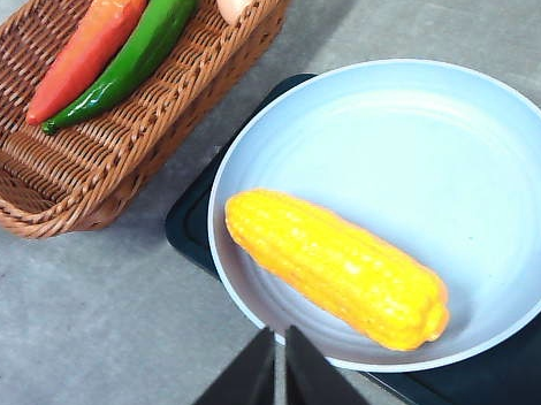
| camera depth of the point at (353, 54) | 39 cm |
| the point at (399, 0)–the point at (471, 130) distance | 15 cm |
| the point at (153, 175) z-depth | 36 cm |
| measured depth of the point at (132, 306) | 32 cm |
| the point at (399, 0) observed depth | 41 cm |
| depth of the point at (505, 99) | 30 cm |
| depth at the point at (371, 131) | 34 cm |
